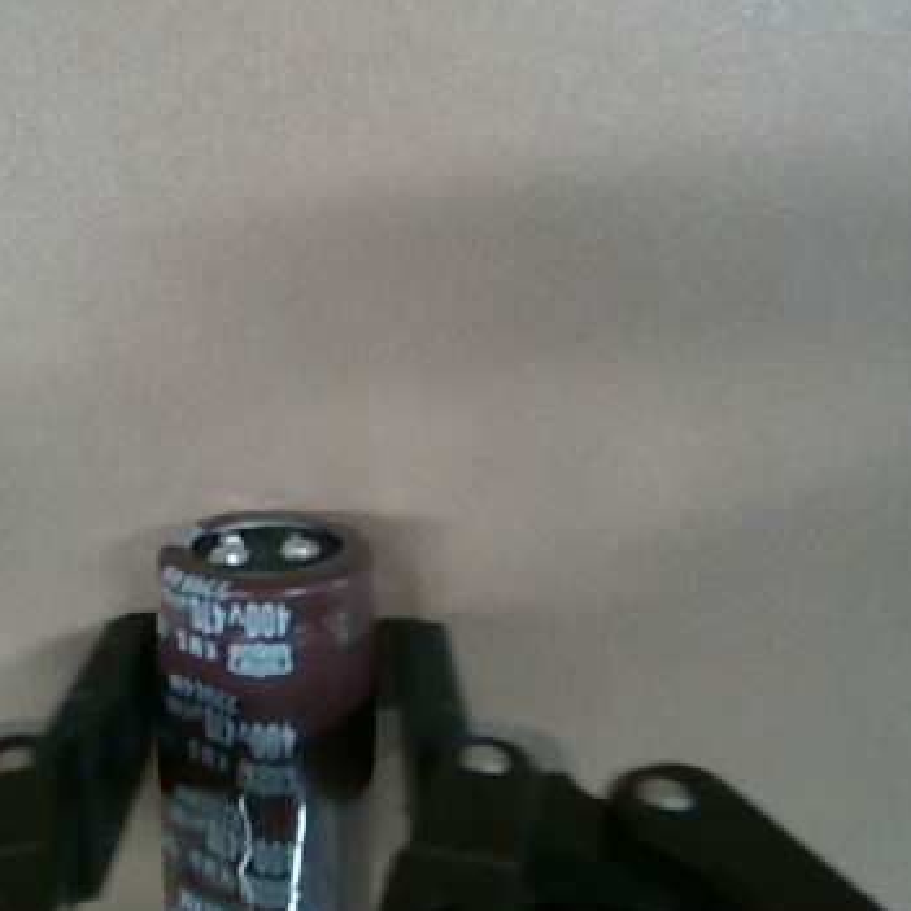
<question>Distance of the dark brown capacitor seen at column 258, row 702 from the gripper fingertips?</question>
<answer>3.5 centimeters.</answer>
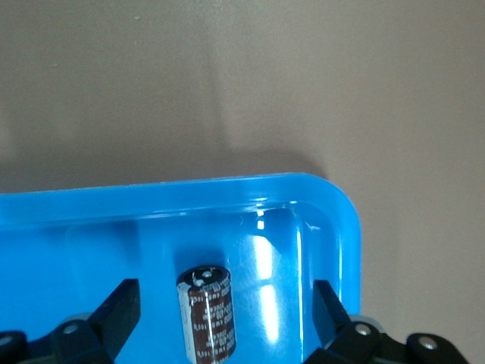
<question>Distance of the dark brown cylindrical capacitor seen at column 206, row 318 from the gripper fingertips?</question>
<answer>1.7 centimeters.</answer>
